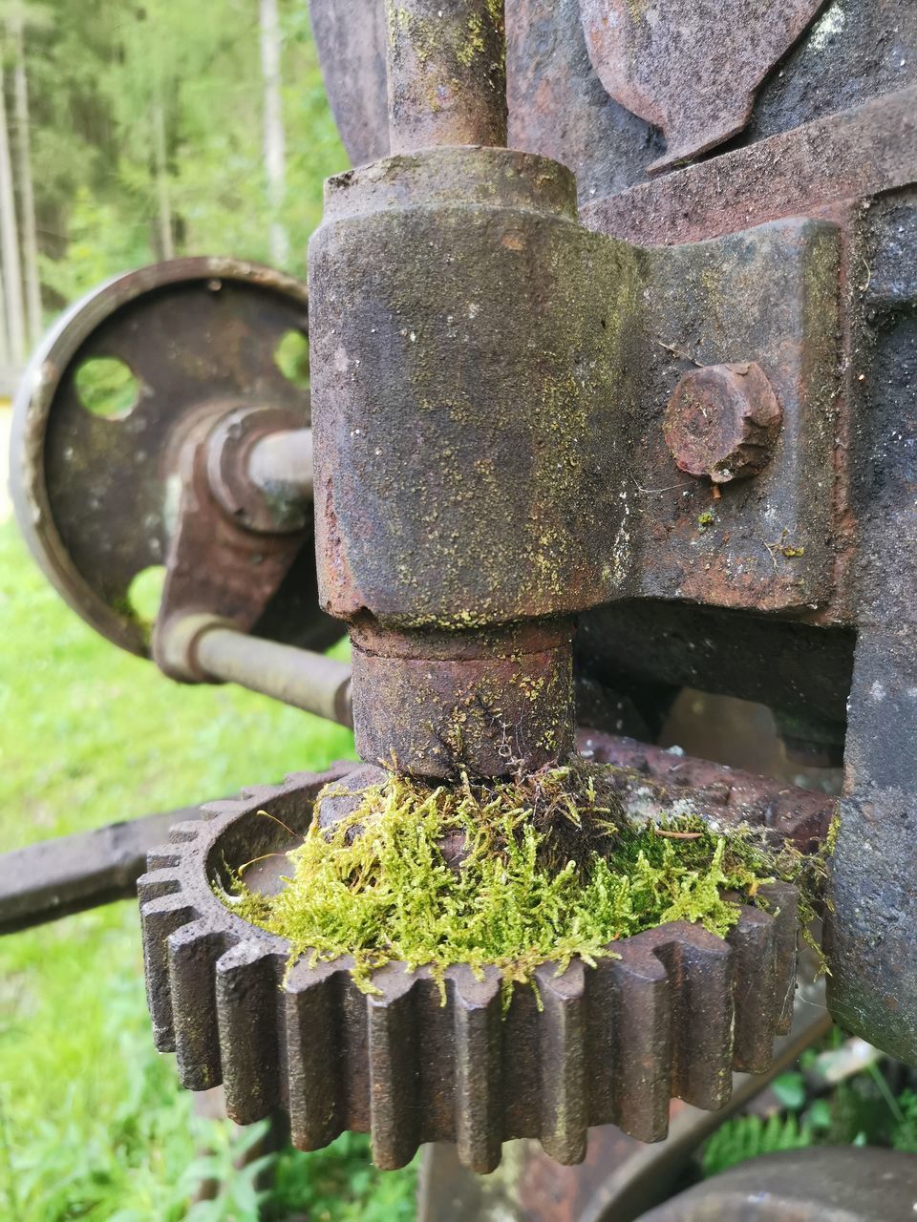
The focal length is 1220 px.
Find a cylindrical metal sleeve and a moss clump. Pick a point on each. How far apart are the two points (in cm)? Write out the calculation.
Cylindrical metal sleeve: at (467, 391), depth: about 34.1 cm
Moss clump: at (504, 877), depth: about 35.2 cm
Difference in the image plane: about 13.9 cm
Depth difference = 35.2 - 34.1 = 1.1 cm
Distance = sqrt(difference in the image plane^2 + depth difference^2) = sqrt(13.9^2 + 1.1^2) = 13.9 cm
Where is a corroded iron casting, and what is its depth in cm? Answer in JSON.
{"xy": [451, 1037], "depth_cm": 32.9}
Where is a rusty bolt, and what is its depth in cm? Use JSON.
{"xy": [723, 422], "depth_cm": 35.9}
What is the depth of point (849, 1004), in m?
0.381
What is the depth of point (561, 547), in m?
0.360
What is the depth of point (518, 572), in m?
0.350
